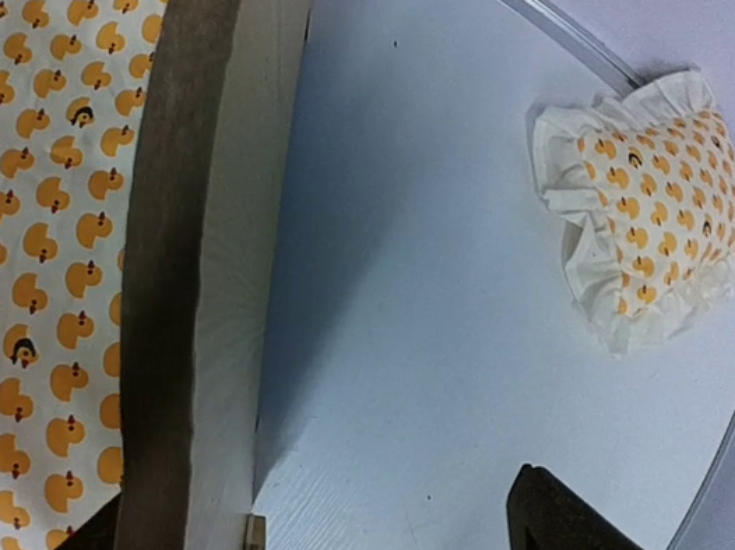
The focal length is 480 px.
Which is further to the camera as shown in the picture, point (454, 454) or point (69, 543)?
point (454, 454)

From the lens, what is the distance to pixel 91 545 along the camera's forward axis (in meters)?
0.062

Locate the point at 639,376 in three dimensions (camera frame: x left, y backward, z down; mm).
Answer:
(-229, -356, 86)

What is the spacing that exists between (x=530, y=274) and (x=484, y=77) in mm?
154

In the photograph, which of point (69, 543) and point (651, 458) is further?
point (651, 458)

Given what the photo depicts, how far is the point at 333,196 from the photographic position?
1.032 ft

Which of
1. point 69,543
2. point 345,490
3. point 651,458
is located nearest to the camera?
point 69,543

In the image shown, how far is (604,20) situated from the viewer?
36.3 cm

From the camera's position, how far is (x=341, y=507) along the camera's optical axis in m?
0.302

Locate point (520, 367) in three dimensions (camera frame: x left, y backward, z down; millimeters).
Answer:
(-111, -333, 67)

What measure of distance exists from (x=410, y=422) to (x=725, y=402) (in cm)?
33.9

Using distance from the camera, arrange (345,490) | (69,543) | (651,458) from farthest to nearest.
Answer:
(651,458), (345,490), (69,543)

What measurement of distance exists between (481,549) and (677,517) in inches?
8.60

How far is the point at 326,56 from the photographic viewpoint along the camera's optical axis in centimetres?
32.0

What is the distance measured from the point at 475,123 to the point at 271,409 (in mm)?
248

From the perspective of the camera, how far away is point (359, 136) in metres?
0.321

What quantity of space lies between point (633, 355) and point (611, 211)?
129mm

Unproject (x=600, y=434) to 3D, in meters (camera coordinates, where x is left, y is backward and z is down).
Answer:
(-0.189, -0.344, 0.129)

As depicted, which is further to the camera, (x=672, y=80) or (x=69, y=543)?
(x=672, y=80)

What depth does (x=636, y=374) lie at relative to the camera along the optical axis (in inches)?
13.97

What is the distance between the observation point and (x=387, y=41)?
0.330 m

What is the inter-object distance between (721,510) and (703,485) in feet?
0.149

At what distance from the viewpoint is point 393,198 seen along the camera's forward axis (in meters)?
0.322
